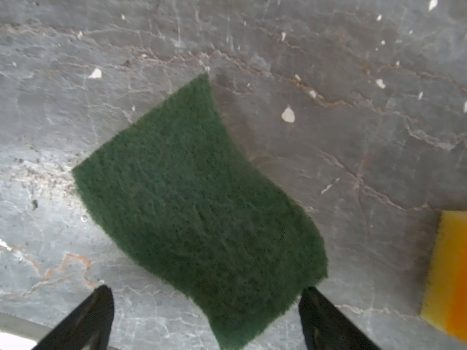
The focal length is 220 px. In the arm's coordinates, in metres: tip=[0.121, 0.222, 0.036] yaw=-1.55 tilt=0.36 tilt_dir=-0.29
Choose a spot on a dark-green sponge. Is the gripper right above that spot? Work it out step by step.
Dark-green sponge: at (200, 211)
Where the gripper would land: (210, 285)
Offset right in the picture ≈ -0.004 m
Offset up in the picture ≈ 0.033 m
Picture right, in the arm's axes = (cos(yaw), sin(yaw)) = (cos(-1.55), sin(-1.55)) = (0.021, -1.000)
Picture up, in the arm's axes = (-sin(yaw), cos(yaw)) = (1.000, 0.021)
Move = offset right × picture right + offset up × picture up = -0.004 × (0.021, -1.000) + 0.033 × (1.000, 0.021) = (0.033, 0.005) m
Goal = tip + move = (0.121, 0.222) + (0.033, 0.005) = (0.154, 0.227) m
Length of the move = √(0.033² + 0.005²) = 0.033 m
Lined up (within 0.02 m)? 0.033 ≥ 0.02, so no
